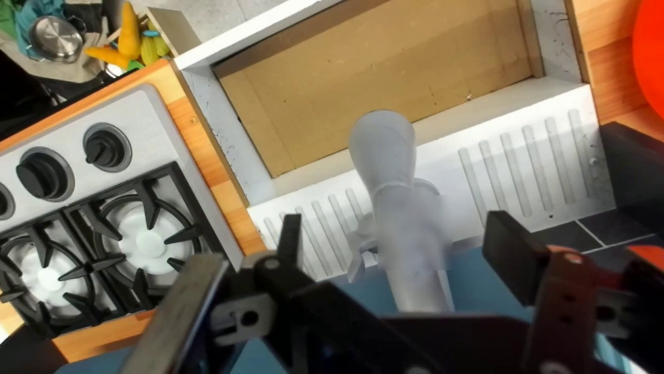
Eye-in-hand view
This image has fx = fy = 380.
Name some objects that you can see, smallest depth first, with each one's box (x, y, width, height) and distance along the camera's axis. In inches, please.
- gas stove: [0, 85, 242, 253], 15.0 in
- wooden box: [108, 7, 93, 50], 32.2 in
- metal pot: [28, 16, 55, 47], 33.0 in

